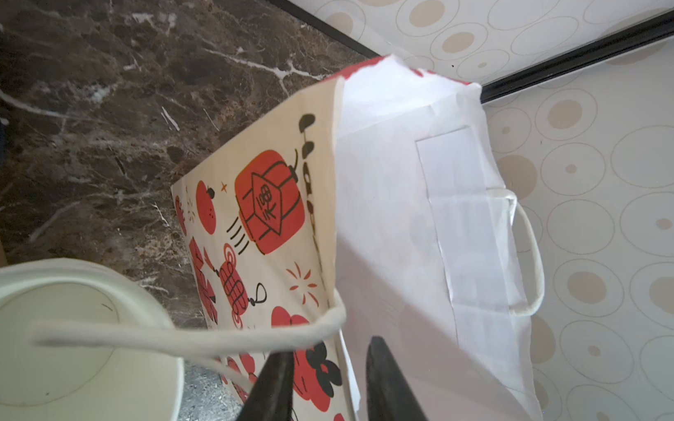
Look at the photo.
[request] Which is the more faraway one, the point at x=290, y=370 or the point at x=631, y=305?
(A) the point at x=290, y=370
(B) the point at x=631, y=305
[reply] (B) the point at x=631, y=305
[request] please estimate depth for the point at x=110, y=177
(A) 500 mm
(B) 1001 mm
(C) 250 mm
(D) 2003 mm
[reply] (C) 250 mm
[request] Give me the depth of the point at x=94, y=230.
(A) 241 mm
(B) 515 mm
(C) 113 mm
[reply] (A) 241 mm
[request] How far off is the point at x=143, y=281 from whoever took this picture?
(A) 559 mm
(B) 124 mm
(C) 1189 mm
(D) 263 mm
[reply] (D) 263 mm
[request] Range to the point at x=115, y=0?
(A) 137 mm
(B) 490 mm
(C) 259 mm
(D) 72 mm
[reply] (C) 259 mm
